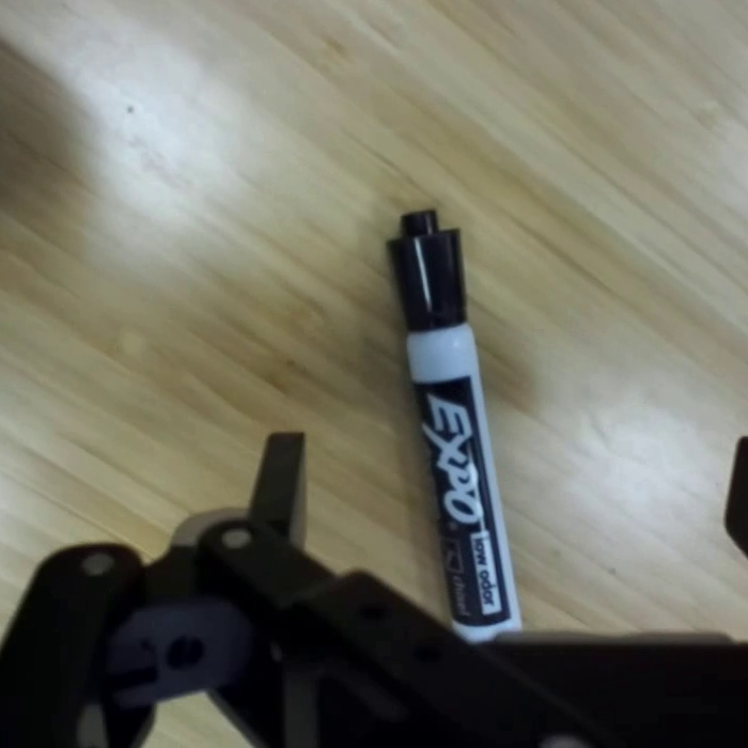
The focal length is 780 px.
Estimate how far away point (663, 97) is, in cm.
19.9
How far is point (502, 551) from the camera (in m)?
0.191
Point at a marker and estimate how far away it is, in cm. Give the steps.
Location: (425, 249)
Opposite edges: (423, 430), (485, 420)
Size in the image = sqrt((485 - 423)^2 + (430 - 420)^2) = 63 px
Real size: about 1.5 cm
Distance = focal length * real size / size in the image = 780 * 1.5 / 63 = 18.6 cm
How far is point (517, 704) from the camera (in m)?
0.075
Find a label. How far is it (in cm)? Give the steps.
Location: (473, 570)
Opposite edges: (444, 381), (483, 625)
Size in the image = sqrt((483 - 444)^2 + (625 - 381)^2) = 247 px
Real size: about 6.1 cm
Distance = focal length * real size / size in the image = 780 * 6.1 / 247 = 19.3 cm
